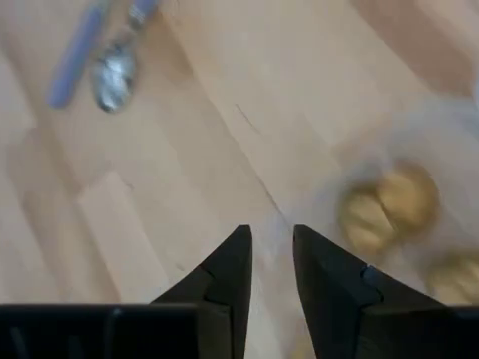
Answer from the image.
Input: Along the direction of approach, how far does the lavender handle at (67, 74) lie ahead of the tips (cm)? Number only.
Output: 18.4
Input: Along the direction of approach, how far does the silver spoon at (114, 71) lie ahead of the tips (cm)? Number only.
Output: 16.9
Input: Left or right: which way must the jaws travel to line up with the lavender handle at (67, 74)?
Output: left
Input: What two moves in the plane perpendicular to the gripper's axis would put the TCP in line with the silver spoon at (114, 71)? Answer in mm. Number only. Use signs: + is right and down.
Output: -114, -48
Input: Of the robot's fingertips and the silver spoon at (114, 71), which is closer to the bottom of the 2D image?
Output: the robot's fingertips
